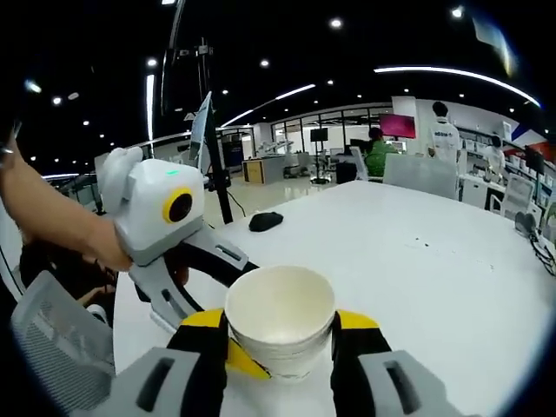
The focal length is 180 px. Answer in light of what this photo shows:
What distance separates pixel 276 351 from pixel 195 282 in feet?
0.908

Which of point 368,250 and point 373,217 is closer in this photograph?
point 368,250

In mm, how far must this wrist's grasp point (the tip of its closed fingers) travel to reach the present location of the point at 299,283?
14

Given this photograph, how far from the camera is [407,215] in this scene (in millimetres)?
489

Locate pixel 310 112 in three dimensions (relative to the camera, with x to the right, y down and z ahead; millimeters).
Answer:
(1006, -3481, 4915)

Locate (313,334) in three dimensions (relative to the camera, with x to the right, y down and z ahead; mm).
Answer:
(19, 60, 85)

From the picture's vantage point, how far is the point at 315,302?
4.18 inches

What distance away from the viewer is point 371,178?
1849 mm

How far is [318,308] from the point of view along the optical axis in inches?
3.98

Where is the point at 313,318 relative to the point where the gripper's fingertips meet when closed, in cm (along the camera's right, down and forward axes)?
(0.9, 0.0, -3.1)

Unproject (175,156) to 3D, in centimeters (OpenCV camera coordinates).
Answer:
(-335.8, -217.6, 499.5)

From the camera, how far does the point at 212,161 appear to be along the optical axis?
551mm

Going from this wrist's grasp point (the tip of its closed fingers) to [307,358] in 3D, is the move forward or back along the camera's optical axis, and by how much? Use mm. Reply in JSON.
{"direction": "back", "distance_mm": 33}

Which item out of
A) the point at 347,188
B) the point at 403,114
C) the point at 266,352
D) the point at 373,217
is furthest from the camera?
the point at 403,114

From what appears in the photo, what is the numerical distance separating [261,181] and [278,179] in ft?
1.692

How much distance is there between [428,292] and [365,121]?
229.57 inches

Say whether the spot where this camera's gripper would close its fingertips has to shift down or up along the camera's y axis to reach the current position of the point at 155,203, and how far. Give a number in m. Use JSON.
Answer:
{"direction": "up", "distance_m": 0.068}

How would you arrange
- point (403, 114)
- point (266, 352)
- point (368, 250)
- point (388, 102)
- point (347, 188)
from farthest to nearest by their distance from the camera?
point (388, 102), point (403, 114), point (347, 188), point (368, 250), point (266, 352)

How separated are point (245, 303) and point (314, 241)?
12.54 inches

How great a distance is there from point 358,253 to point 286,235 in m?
0.181

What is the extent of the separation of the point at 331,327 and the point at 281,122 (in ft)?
20.222

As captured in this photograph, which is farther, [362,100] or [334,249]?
[362,100]

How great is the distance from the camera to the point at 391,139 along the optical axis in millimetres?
2303

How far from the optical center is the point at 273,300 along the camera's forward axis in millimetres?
115

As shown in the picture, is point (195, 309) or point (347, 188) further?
point (347, 188)

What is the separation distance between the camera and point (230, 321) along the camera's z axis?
0.091 meters

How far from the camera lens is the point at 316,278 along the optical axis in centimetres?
12.1
